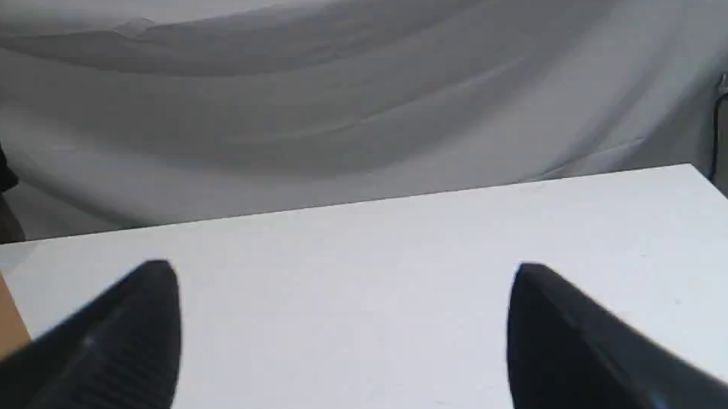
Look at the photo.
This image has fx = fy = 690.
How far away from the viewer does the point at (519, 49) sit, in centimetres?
~93.6 centimetres
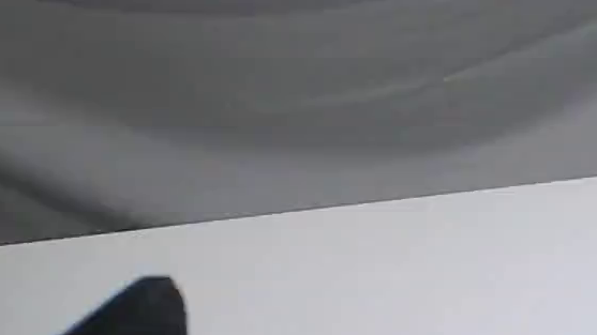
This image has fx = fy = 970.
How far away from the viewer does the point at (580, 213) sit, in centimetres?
~61.4 centimetres
